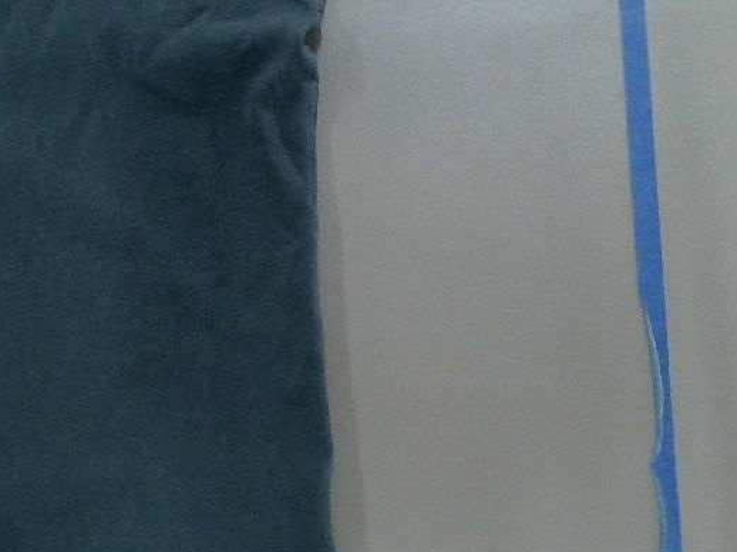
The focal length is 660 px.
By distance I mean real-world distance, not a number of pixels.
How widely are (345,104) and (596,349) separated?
0.14m

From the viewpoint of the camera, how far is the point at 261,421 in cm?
26.5

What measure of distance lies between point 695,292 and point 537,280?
0.192 ft

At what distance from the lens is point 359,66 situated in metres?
0.28

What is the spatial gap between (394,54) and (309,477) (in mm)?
177

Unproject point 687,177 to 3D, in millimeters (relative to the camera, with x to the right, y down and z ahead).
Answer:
(124, -38, 257)

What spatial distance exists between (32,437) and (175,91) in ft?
0.53

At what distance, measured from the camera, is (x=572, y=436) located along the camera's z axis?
9.96 inches

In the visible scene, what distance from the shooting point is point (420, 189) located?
26.9cm

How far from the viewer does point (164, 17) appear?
0.949 feet

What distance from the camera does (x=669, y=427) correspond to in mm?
249

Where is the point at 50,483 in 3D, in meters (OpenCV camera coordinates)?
(-0.133, 0.087, 0.273)

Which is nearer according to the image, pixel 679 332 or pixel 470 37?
pixel 679 332

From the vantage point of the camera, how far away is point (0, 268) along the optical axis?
286 millimetres

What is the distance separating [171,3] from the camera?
11.42 inches

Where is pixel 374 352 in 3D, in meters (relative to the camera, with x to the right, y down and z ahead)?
(0.003, 0.031, 0.265)

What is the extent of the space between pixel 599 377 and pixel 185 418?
0.17 metres

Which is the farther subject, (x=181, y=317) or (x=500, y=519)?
(x=181, y=317)

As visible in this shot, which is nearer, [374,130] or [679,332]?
[679,332]

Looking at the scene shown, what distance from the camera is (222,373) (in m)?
0.27
